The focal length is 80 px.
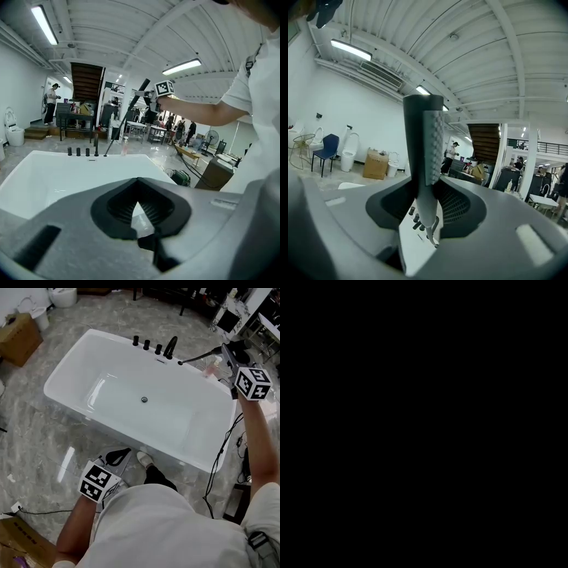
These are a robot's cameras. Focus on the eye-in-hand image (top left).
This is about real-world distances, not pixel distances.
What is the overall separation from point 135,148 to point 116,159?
78.17 inches

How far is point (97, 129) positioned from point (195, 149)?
571.5 centimetres

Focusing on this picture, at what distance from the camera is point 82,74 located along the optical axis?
96.51 inches

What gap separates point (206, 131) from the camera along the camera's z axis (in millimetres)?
4995

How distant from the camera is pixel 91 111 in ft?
9.763

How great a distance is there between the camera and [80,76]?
2.478 m

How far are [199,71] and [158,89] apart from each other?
293.5 cm

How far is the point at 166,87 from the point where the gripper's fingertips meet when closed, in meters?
0.395

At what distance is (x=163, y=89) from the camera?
13.78 inches

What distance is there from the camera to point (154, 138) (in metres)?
4.338

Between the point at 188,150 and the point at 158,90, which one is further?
the point at 188,150

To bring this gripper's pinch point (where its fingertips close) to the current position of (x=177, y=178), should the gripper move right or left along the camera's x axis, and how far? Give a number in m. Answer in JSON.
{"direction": "right", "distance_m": 0.771}

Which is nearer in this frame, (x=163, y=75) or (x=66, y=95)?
(x=163, y=75)

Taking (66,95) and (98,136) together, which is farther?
(66,95)

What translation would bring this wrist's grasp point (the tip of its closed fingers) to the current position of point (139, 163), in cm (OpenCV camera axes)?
(-0.1, 24.2, 88.8)

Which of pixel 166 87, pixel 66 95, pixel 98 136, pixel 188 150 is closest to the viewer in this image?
pixel 166 87

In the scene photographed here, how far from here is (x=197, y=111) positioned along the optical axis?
31.6cm

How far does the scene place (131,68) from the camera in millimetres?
2514

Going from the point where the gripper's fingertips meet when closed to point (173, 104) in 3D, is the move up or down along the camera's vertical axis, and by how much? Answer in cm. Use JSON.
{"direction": "up", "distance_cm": 22.1}

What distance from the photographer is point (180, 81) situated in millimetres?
2541

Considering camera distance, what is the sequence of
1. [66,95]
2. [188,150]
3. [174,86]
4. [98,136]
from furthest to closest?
[66,95]
[174,86]
[98,136]
[188,150]

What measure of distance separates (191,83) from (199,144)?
12.689ft

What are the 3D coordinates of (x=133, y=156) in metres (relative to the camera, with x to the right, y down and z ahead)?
(-0.086, 0.224, 1.134)

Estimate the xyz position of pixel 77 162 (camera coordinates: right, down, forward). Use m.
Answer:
(-0.629, 0.232, 0.703)

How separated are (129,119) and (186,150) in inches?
101.45

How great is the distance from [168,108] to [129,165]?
2.388ft

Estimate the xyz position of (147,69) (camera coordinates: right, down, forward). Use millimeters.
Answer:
(335, -2613, 2497)
